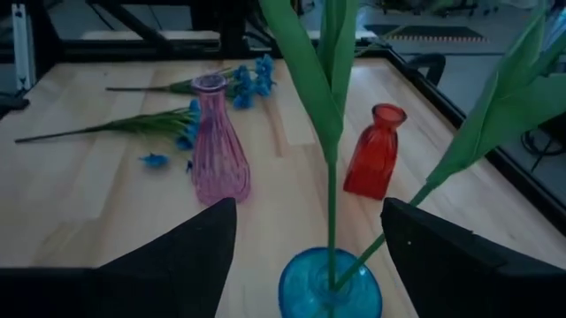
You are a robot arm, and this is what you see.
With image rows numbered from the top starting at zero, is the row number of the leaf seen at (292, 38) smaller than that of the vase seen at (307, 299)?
yes
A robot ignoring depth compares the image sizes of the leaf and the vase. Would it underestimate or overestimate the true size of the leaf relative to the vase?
overestimate
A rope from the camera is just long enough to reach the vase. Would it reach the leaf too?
yes
